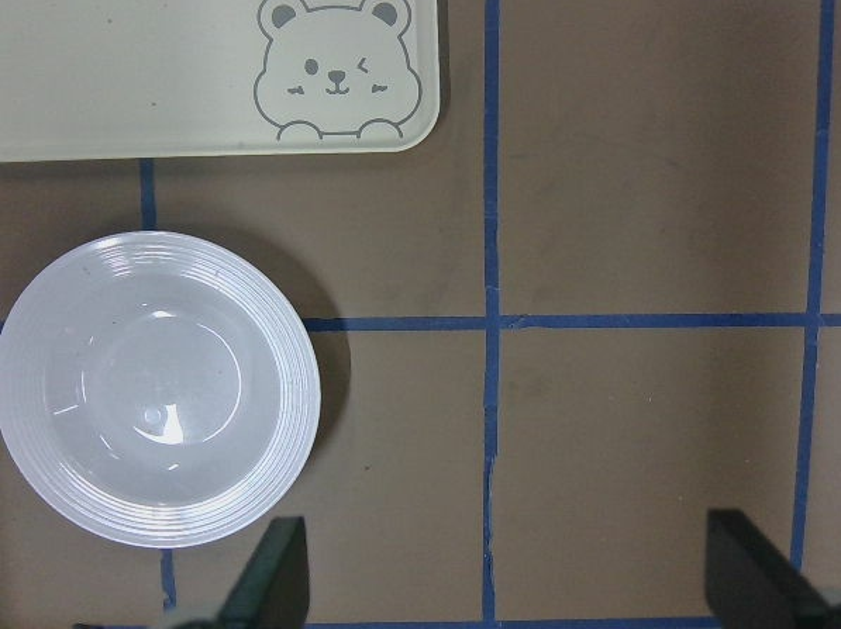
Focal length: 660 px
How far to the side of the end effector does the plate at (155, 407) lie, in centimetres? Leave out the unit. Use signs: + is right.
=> -22.9
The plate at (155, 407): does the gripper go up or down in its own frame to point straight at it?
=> down
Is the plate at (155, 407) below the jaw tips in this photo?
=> no
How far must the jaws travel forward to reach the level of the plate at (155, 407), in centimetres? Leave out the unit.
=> 31.0
